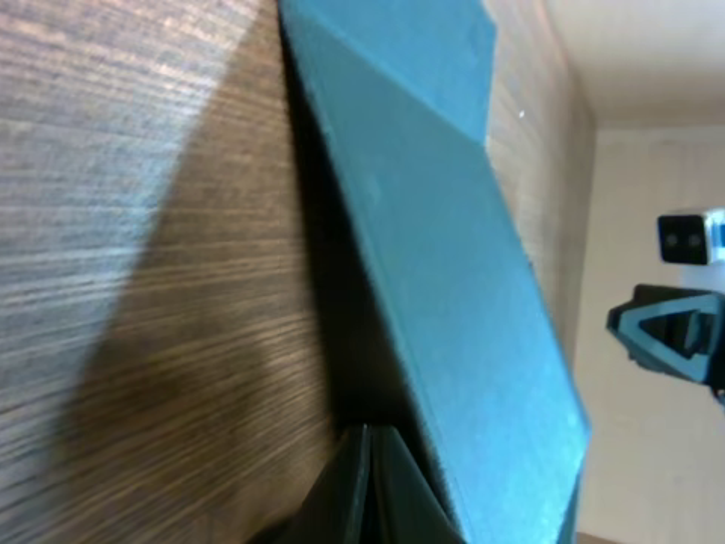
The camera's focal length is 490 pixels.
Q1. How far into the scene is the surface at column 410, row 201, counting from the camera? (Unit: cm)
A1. 16.3

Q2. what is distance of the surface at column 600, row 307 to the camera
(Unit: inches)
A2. 34.1

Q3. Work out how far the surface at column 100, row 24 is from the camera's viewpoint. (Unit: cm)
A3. 9.8

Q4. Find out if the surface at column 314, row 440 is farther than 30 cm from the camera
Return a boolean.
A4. false

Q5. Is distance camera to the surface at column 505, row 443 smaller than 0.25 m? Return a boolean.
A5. true

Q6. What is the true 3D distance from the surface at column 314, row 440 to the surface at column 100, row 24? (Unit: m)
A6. 0.140

